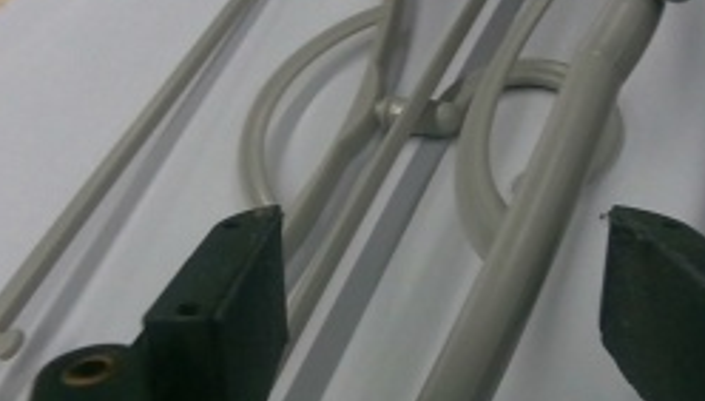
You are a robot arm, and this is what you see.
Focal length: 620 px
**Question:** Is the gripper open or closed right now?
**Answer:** The gripper is open, with a clear gap between its two jaws.

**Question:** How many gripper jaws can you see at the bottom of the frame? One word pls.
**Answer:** Two

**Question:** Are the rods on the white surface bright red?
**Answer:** No, they're grey.

**Question:** What's the z-distance of pixel column 388, row 7 from the camera? Use mm. No need to be exact. Tell me briefly.
**Answer:** Estimated at 276mm.

**Question:** I'm trying to figure out if pixel column 626, row 288 or pixel column 254, row 120 is closer to the camera. Which? Answer in a sentence.
**Answer:** The closer one is pixel column 626, row 288.

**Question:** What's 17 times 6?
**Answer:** It's 102.

**Question:** Camera distance of the spot at column 7, row 81? Use mm. No need to be exact. Tell me briefly.
**Answer:** About 351mm.

